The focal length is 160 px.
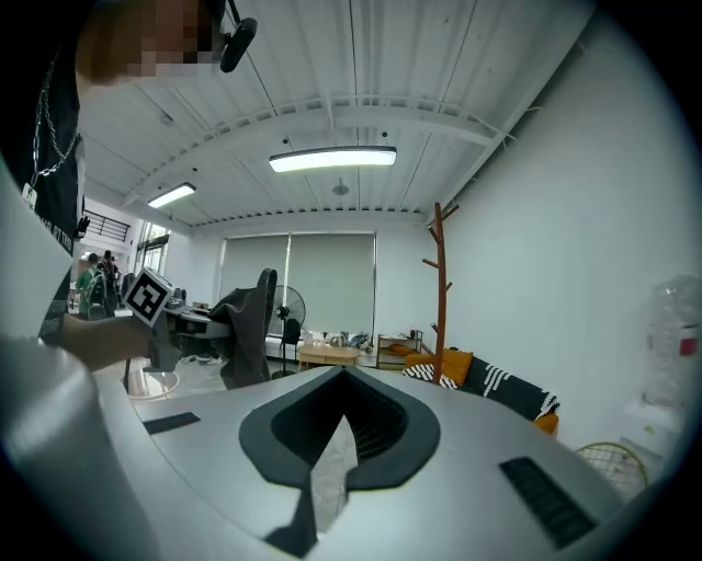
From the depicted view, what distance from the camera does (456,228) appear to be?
6.755ft

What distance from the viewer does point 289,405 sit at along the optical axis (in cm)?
6.8

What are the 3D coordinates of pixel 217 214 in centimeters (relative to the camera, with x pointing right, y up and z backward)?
(-270.7, 141.6, -271.3)

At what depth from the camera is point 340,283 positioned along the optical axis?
3.041m

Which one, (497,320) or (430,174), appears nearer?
(497,320)

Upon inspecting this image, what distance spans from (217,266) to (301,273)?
79.10 inches

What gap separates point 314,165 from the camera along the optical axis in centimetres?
135.8

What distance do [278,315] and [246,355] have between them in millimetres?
2234

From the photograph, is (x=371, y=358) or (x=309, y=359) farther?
(x=371, y=358)

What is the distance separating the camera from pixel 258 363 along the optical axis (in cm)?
25.5

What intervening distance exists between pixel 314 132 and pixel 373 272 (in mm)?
2301

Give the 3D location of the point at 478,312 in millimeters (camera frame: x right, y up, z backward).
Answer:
(1427, -328, -1566)

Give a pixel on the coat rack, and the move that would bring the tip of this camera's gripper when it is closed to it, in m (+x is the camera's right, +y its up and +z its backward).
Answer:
(441,297), offset (0.386, -0.006, -0.533)

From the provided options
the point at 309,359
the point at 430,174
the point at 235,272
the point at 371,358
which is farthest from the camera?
the point at 235,272

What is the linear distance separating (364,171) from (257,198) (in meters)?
1.807

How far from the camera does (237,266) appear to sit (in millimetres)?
3208

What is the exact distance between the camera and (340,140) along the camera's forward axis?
4.578ft

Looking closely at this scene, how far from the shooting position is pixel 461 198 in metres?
1.890
